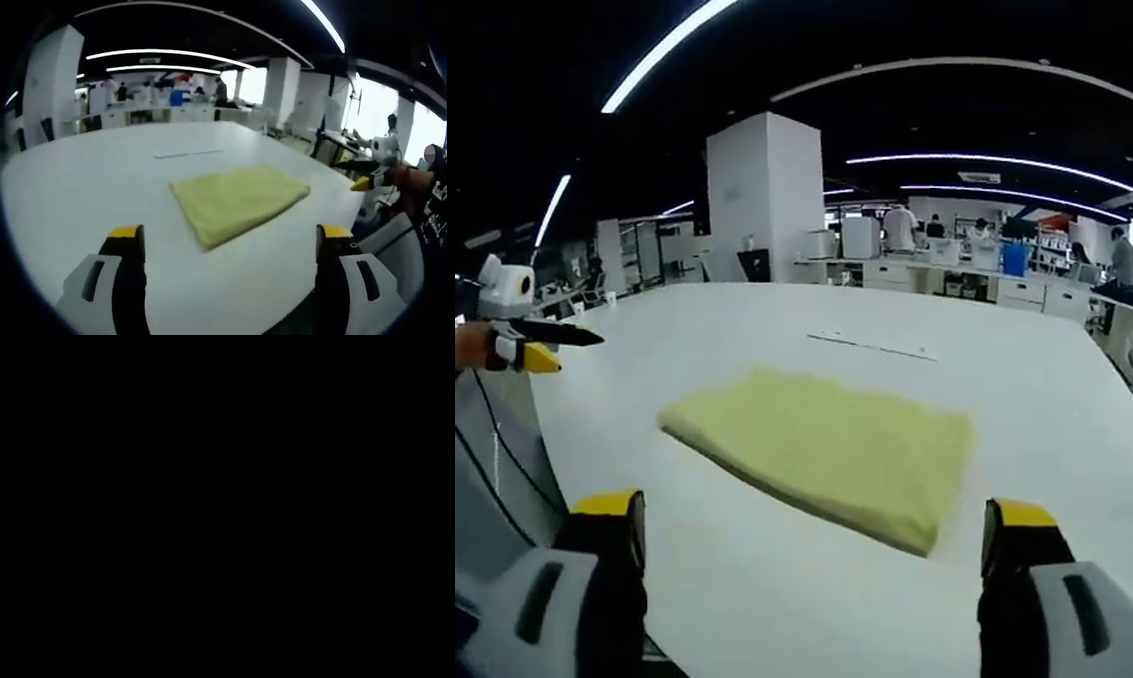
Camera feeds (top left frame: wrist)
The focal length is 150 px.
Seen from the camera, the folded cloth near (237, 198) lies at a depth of 37 centimetres.
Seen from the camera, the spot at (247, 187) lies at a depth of 42 centimetres.
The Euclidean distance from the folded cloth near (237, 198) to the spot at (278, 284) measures 23 centimetres.
